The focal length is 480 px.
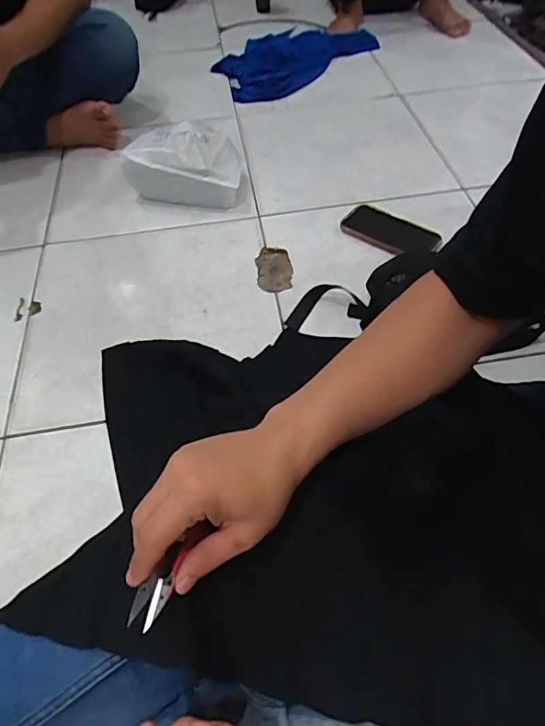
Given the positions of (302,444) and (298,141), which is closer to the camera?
(302,444)

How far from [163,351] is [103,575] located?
357mm

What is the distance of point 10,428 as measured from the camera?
643 millimetres

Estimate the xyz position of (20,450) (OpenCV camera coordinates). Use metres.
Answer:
(-0.328, 0.114, 0.627)

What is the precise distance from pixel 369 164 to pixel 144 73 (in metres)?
0.547

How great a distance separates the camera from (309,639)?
0.361 metres

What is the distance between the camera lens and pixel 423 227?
0.829 meters

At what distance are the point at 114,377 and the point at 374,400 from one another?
1.393 feet

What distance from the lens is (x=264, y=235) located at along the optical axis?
852mm

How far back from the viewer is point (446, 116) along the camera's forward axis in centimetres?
106.8

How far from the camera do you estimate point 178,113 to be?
1.070m

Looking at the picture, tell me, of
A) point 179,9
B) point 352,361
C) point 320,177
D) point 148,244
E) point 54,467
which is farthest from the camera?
point 179,9

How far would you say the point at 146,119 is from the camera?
3.644 ft

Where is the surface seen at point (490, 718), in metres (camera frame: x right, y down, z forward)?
(0.146, 0.238, 0.323)

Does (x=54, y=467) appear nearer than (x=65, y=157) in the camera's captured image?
Yes

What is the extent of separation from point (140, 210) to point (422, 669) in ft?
2.705

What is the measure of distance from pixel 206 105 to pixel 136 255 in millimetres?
506

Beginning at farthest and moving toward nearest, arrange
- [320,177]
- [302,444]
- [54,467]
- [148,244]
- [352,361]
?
[320,177], [148,244], [54,467], [352,361], [302,444]

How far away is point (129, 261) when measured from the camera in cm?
81.8

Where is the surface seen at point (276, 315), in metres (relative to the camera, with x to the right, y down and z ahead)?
(0.006, -0.072, 0.733)

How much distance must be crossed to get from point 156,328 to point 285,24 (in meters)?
1.150

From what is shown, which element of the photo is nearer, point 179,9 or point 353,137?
point 353,137

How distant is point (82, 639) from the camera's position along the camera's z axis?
366 mm
